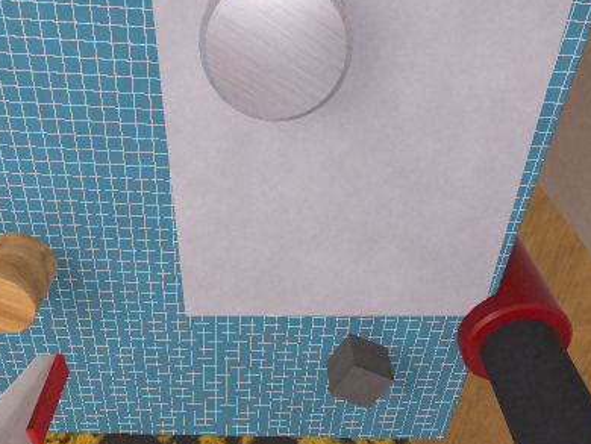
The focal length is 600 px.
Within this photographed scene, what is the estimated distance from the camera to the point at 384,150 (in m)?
0.408

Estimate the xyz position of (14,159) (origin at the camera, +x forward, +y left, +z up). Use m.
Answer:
(0.401, 0.187, 0.041)

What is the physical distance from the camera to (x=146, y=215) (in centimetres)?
42.8

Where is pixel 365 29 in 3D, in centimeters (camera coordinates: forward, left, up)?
(36.5, -4.2, 11.3)

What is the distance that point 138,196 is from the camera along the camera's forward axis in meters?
0.419

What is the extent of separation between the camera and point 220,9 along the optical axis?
0.322 m

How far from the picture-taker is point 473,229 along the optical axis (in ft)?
1.458

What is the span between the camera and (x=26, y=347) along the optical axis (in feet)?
1.613

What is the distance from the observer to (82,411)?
53.6 cm

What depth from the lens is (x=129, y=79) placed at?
376mm

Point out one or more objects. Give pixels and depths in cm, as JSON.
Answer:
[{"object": "can", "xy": [275, 38], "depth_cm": 33.1}, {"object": "cylinder", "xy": [8, 284], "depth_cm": 38.9}, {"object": "block", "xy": [359, 372], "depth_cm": 46.8}]
